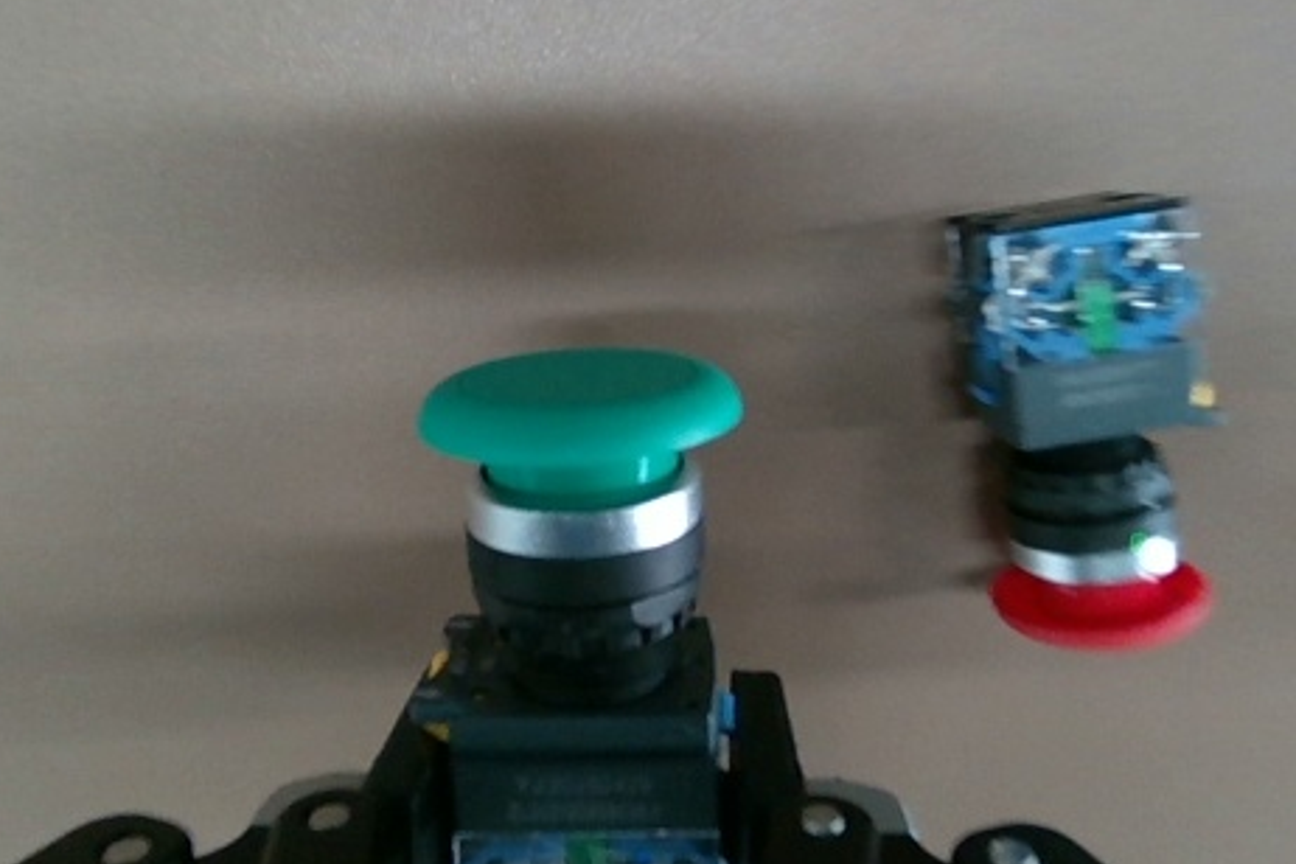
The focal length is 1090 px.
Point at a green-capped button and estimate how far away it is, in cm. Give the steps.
Location: (590, 427)
Endpoints: (419, 427), (733, 427)
Size in pixels = 733 - 419 = 314 px
True size: about 3.8 cm
Depth = focal length * true size / size in pixels = 1090 * 3.8 / 314 = 13.2 cm
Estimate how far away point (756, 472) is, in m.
0.214
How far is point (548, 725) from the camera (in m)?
0.132
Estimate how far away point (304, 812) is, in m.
0.118
